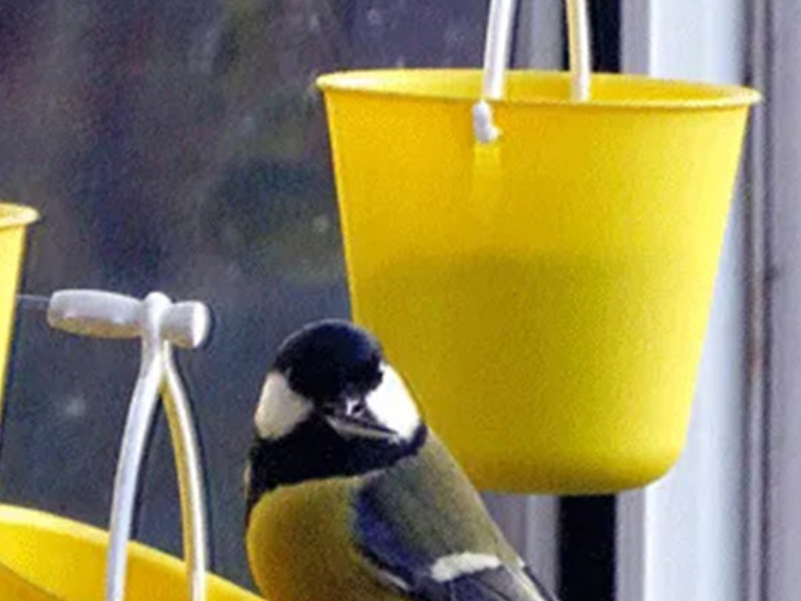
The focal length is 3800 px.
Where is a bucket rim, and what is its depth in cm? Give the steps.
Position in the image: (595, 105)
Edge pixels: (315, 79), (760, 96)
Span in the image = sqrt((760 - 315)^2 + (96 - 79)^2) = 445 px
Real span: about 8.0 cm
Depth = focal length * real span / span in the image = 3800 * 8.0 / 445 = 68.3 cm
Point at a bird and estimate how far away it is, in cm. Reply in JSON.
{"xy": [418, 576], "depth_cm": 67.1}
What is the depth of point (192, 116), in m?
0.790
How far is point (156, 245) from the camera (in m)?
0.789
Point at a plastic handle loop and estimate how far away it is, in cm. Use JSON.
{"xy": [133, 446], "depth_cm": 63.5}
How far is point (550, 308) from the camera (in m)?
0.655
